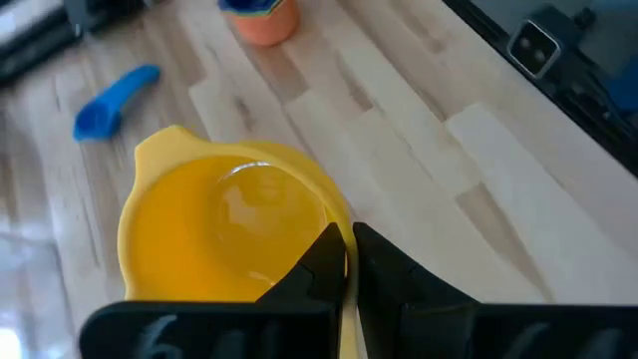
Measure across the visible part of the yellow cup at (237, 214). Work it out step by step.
Physical size ≈ 6.9 cm
Edges: (123, 212), (348, 217)
Size in the image = √((348 − 123)² + (217 − 212)²) = 225 px
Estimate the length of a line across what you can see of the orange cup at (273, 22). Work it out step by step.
Physical size ≈ 7.5 cm
Edges: (238, 31), (298, 17)
Size in the image = √((298 − 238)² + (31 − 17)²) = 62 px
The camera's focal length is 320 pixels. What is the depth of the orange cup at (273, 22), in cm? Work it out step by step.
Distance = focal length × physical size / size in the image = 320 × 7.5 / 62 = 38.7 cm
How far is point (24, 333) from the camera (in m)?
0.352
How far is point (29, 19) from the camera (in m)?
0.525
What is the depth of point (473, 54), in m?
0.345
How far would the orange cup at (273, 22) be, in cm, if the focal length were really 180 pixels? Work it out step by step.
Distance = focal length × physical size / size in the image = 180 × 7.5 / 62 = 21.8 cm
